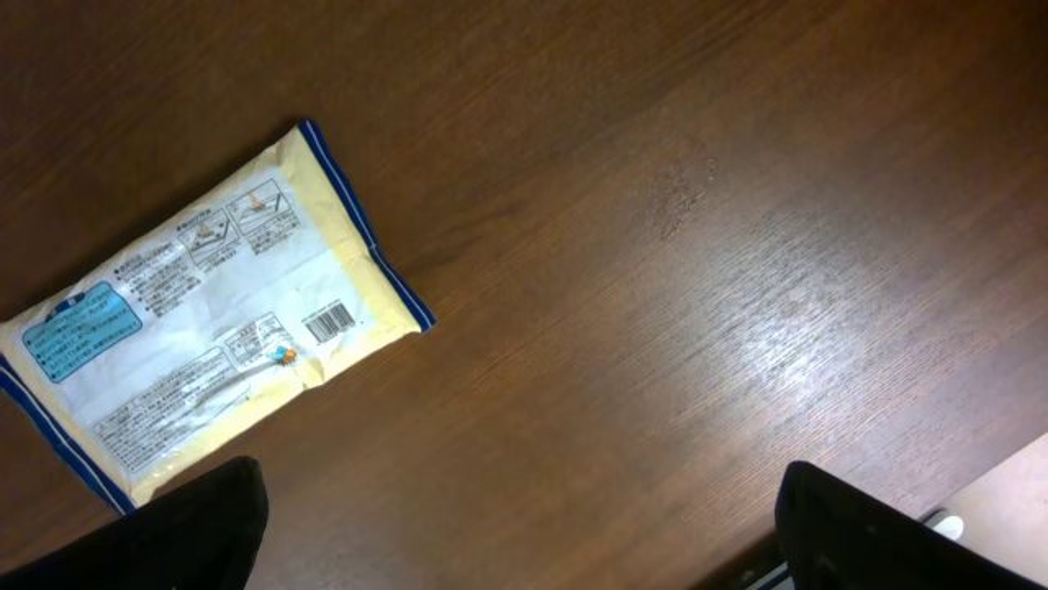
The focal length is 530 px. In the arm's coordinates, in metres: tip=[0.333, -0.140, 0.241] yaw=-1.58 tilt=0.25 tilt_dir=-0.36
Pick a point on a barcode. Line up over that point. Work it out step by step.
Barcode: at (325, 325)
Where the gripper would land: (486, 273)
Offset right in the image: about -0.095 m
Offset up in the image: about -0.026 m
Image right, in the arm's axes = (cos(yaw), sin(yaw)) = (cos(-1.58), sin(-1.58)) = (-0.009, -1.000)
Image up, in the arm's axes = (-sin(yaw), cos(yaw)) = (1.000, -0.009)
Move = offset right * image right + offset up * image up = -0.095 * (-0.009, -1.000) + (-0.026) * (1.000, -0.009) = (-0.025, 0.095) m
Target = tip + move = (0.333, -0.140) + (-0.025, 0.095) = (0.308, -0.045) m
Length of the move = sqrt((-0.025)^2 + 0.095^2) = 0.098 m
Lined up before the move (within 0.02 m)? 0.098 >= 0.02, so no
